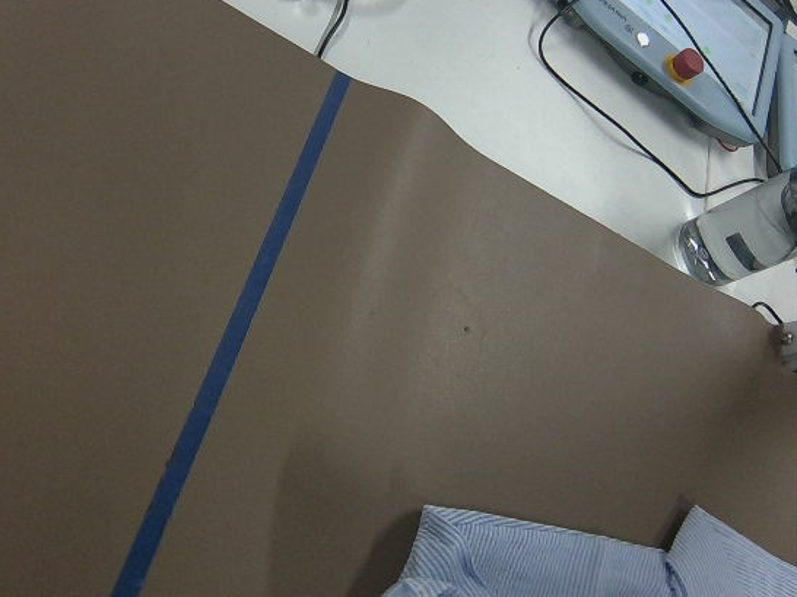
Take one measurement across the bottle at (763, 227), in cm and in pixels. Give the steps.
Actual size ≈ 6.5 cm
Edges: (747, 192), (780, 262)
Size in the image = √((780 - 747)² + (262 - 192)²) = 77 px
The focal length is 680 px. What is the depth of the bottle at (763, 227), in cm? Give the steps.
Distance = focal length · actual size / size in the image = 680 · 6.5 / 77 = 57.4 cm
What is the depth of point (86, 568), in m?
0.266
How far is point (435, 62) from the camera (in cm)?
58.6
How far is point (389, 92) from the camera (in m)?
0.410
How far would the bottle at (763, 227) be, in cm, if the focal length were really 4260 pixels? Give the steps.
Distance = focal length · actual size / size in the image = 4260 · 6.5 / 77 = 359.6 cm
